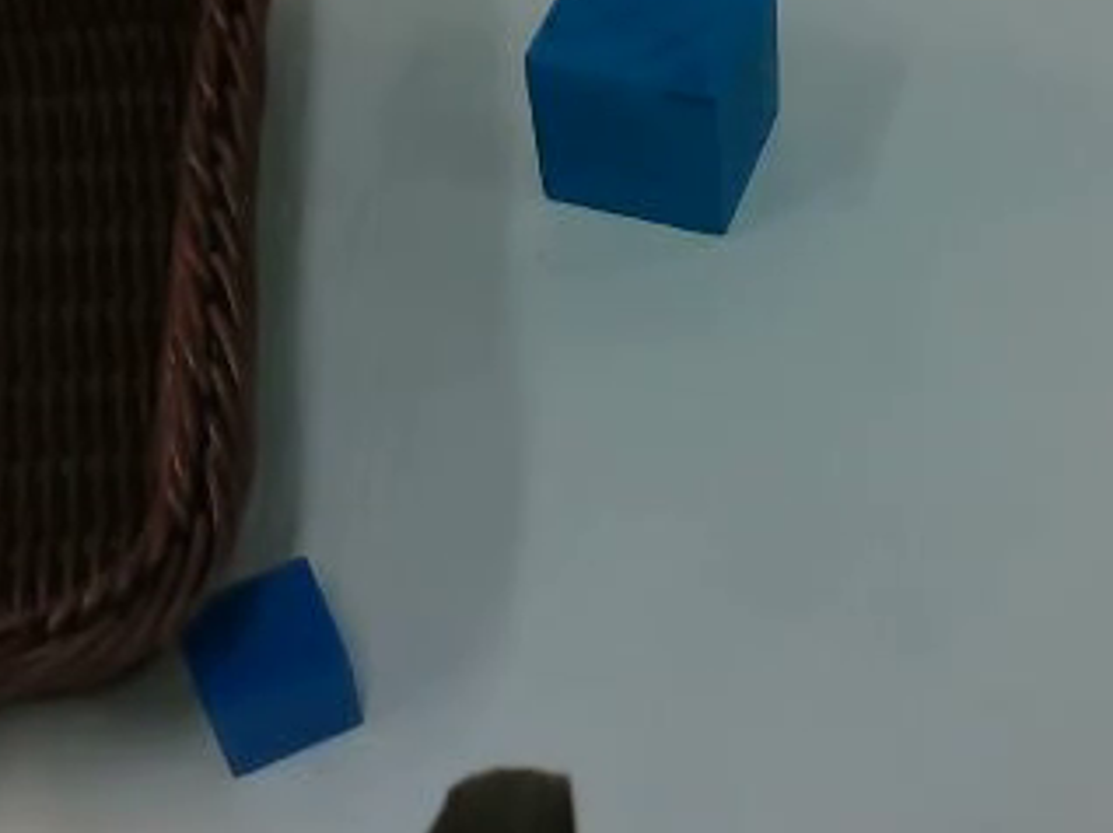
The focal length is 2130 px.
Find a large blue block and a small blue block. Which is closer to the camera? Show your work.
Large blue block: at (656, 78), depth ≈ 49.6 cm
Small blue block: at (271, 666), depth ≈ 42.4 cm
Compare the depths: 42.4 < 49.6
Closer to the camera: small blue block
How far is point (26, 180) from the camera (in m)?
0.542
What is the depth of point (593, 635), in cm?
45.6
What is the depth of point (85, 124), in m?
0.555
